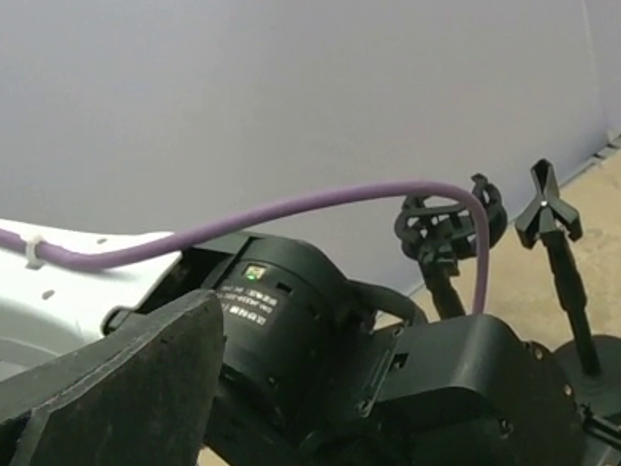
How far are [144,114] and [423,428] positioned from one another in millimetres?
558

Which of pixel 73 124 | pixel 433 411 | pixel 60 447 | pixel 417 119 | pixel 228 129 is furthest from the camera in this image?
pixel 417 119

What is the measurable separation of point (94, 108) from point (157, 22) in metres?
0.104

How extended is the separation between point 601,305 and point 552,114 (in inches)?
13.21

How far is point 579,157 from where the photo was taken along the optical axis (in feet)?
3.242

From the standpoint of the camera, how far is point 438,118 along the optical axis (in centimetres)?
86.8

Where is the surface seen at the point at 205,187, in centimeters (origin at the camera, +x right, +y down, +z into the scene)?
(-11.1, -5.0, 78.4)

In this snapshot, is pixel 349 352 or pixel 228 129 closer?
pixel 349 352

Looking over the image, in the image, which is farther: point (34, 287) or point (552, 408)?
point (34, 287)

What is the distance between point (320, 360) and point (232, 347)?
39 mm

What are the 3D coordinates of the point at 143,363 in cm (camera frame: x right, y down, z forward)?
(-2.6, 2.1, 11.4)

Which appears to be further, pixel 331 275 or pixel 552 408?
pixel 331 275

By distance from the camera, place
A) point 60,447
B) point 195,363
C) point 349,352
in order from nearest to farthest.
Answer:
point 60,447 → point 195,363 → point 349,352

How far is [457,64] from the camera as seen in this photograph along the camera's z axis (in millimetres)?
852

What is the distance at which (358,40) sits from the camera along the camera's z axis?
31.17 inches

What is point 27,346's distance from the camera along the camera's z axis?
1.015 feet

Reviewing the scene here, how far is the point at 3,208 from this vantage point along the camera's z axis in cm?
71.5

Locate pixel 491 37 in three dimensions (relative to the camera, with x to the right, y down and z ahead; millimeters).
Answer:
(234, -253, 858)

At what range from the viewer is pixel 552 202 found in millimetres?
525

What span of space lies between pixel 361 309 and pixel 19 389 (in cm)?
21.4

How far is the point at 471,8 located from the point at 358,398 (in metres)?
0.691

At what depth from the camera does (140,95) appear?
72.4 centimetres

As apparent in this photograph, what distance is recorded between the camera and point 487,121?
90.0 cm
